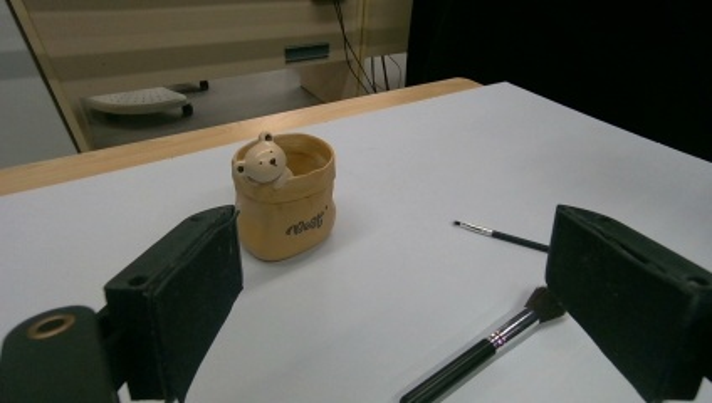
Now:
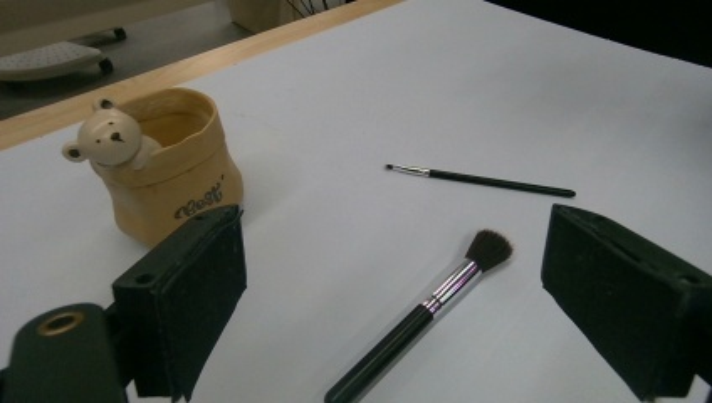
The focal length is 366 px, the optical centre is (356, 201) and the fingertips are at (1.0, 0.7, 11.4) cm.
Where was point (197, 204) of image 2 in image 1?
[305, 225]
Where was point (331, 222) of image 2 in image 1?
[406, 260]
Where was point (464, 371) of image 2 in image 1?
out of view
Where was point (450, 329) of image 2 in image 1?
[510, 366]
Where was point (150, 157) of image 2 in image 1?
[286, 181]
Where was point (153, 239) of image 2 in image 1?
[263, 249]
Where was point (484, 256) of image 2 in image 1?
[542, 308]
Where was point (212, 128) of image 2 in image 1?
[330, 167]
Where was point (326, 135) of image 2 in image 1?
[402, 189]
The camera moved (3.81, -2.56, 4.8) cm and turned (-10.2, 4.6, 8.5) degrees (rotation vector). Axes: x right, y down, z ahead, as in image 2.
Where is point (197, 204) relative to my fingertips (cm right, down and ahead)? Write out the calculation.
In image 1: (305, 225)
Lens distortion: small
Without the rotation = (305, 225) rotated by (10.2, -4.6, -8.5) degrees = (274, 169)
Disparity in x = 274 − 197 = 77 px
Pixels from centre = 274 − 356 = -82 px
Depth = (focal length × move right − pixels from centre × move ahead) ÷ disparity = (366 × 3.81 − (-82) × 4.8) ÷ 77 = (1394.46 − (-393.6)) ÷ 77 = 1788.06 ÷ 77 = 23.2 cm
Right of the camera = (x − centre x) × depth ÷ focal length = (197 − 356) × 23.2 ÷ 366 = -10.1 cm
Down from the camera = (y − centre y) × depth ÷ focal length = (204 − 201) × 23.2 ÷ 366 = 0.2 cm
From the fingertips = (right, down, depth) − fingertips = (-10.1, 0.2, 23.2) − (1.0, 0.7, 11.4) = (-11.1, -0.5, 11.8) cm
Between the fingers? no
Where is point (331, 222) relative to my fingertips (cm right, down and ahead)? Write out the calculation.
In image 1: (406, 260)
Lens distortion: small
Without the rotation = (406, 260) rotated by (10.2, -4.6, -8.5) degrees = (379, 189)
Disparity in x = 379 − 331 = 48 px
Pixels from centre = 379 − 356 = 23 px
Depth = (focal length × move right − pixels from centre × move ahead) ÷ disparity = (366 × 3.81 − 23 × 4.8) ÷ 48 = (1394.46 − 110.4) ÷ 48 = 1284.06 ÷ 48 = 26.8 cm
Right of the camera = (x − centre x) × depth ÷ focal length = (331 − 356) × 26.8 ÷ 366 = -1.8 cm
Down from the camera = (y − centre y) × depth ÷ focal length = (222 − 201) × 26.8 ÷ 366 = 1.5 cm
From the fingertips = (right, down, depth) − fingertips = (-1.8, 1.5, 26.8) − (1.0, 0.7, 11.4) = (-2.8, 0.8, 15.4) cm
Between the fingers? no
